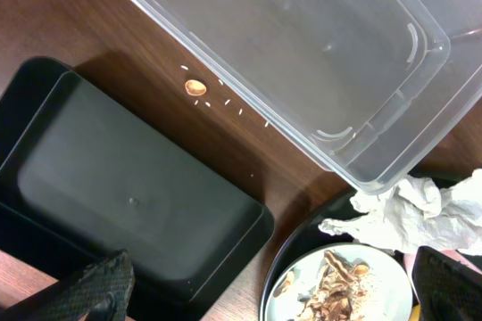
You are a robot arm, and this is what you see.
The move that takes the tool tip to the plate seen at <391, 282>, in its own frame, is 14.5 centimetres right, 22.4 centimetres down and 18.7 centimetres forward.
To center on the shallow black rectangular tray seen at <101, 191>, the arm must translate left.
Seen from the camera, the white tissue seen at <420, 215> lies at a depth of 31.7 centimetres.
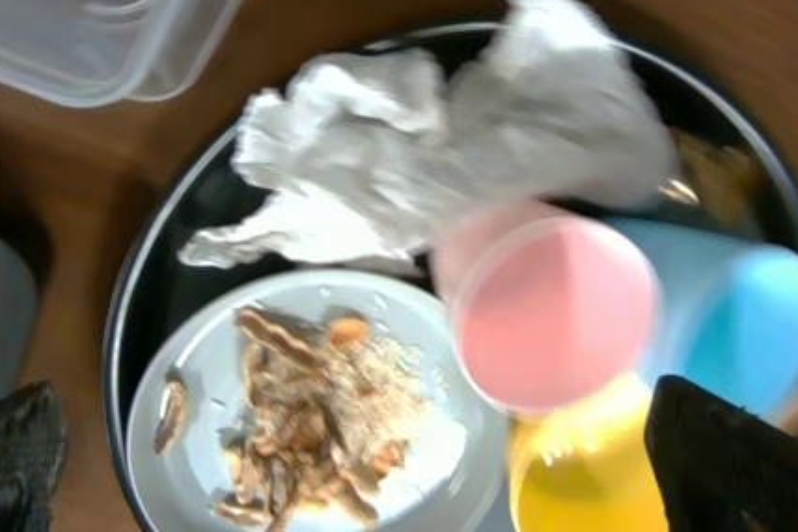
The move that takes the tool tip to the plate seen at <437, 493>, in its own frame, is 4.0 centimetres right, 21.4 centimetres down and 15.0 centimetres forward.
To center on the pink cup seen at <543, 279>, the arm must translate right.
Seen from the camera, the pink cup seen at <543, 279> lies at a depth of 21.7 centimetres.
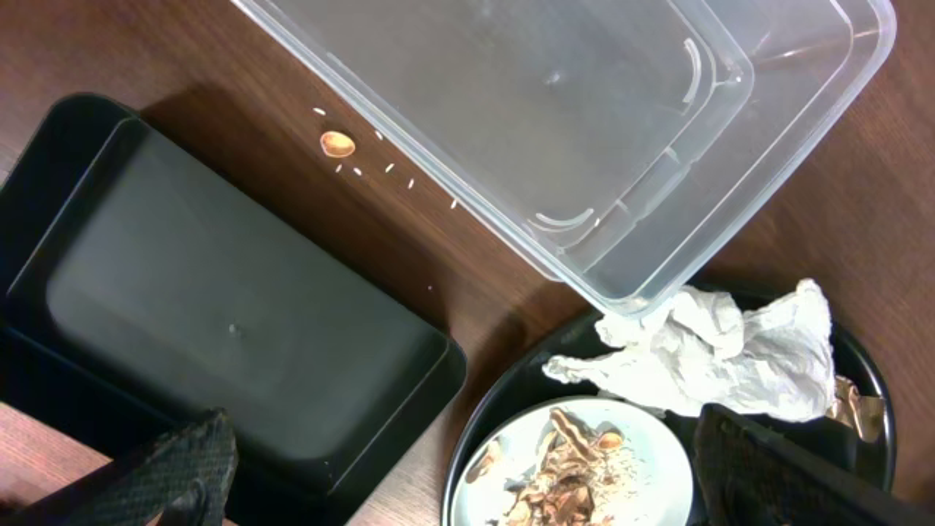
The move that takes the tool tip to the plate seen at <661, 487>, in its own frame, is 14.9 centimetres right, 24.5 centimetres down and 18.2 centimetres forward.
To center on the shallow black rectangular tray seen at <180, 311>, the arm must translate left.
Seen from the camera, the shallow black rectangular tray seen at <180, 311> lies at a depth of 31.2 centimetres.
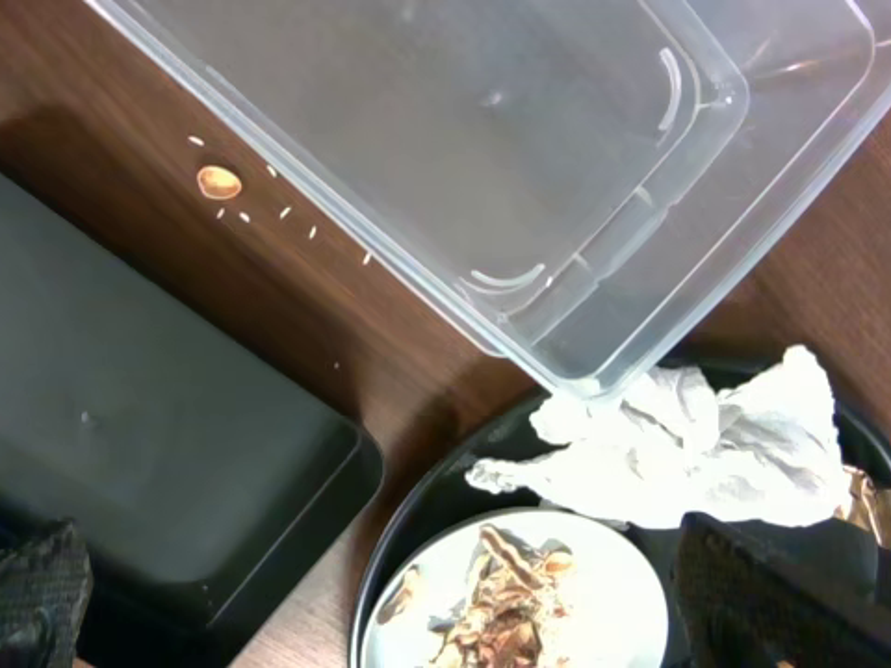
The move that takes the tool tip to the plate seen at <617, 594>, in its own frame, is 14.0 centimetres right, 22.9 centimetres down and 18.6 centimetres forward.
To center on the shallow black rectangular tray seen at <218, 479>, the arm must translate left.
Seen from the camera, the shallow black rectangular tray seen at <218, 479> lies at a depth of 33.5 centimetres.
